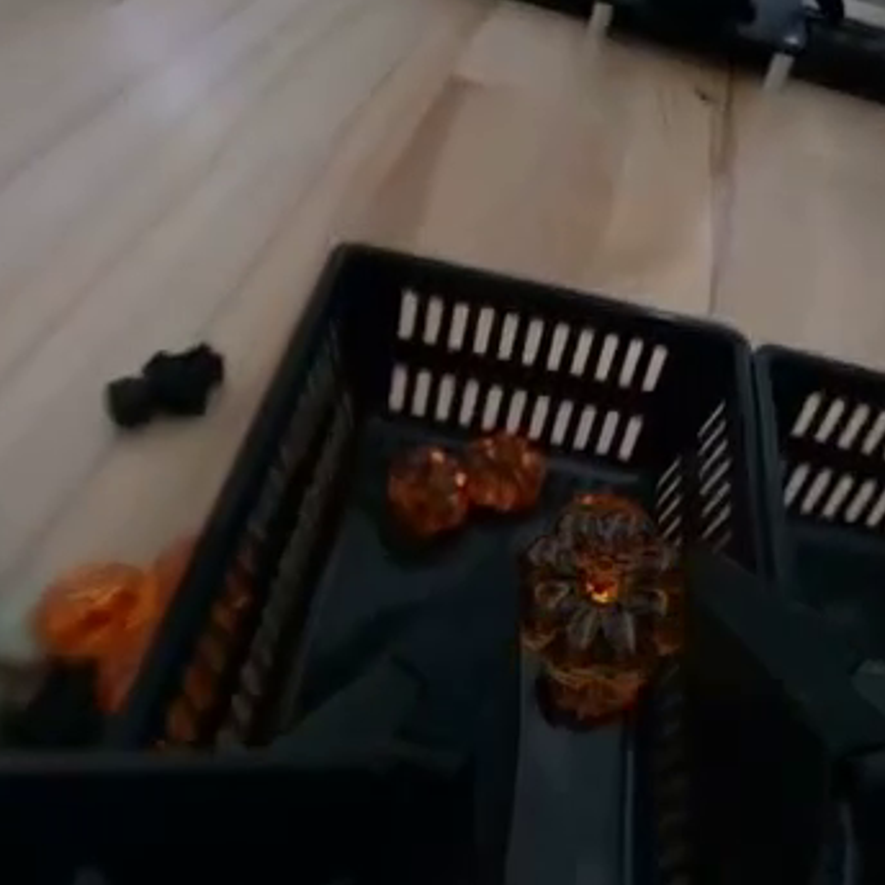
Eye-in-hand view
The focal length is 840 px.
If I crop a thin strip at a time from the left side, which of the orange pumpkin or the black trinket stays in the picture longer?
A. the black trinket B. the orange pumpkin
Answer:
B.
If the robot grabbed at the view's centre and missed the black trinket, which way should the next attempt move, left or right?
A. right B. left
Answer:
B.
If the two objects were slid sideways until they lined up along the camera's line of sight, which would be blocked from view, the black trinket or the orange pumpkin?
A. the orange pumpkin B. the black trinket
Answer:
B.
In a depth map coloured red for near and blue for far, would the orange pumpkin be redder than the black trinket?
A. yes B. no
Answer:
A.
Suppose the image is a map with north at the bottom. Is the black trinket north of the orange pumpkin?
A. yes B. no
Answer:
B.
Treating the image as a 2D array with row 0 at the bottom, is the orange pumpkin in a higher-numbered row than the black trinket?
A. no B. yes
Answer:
A.
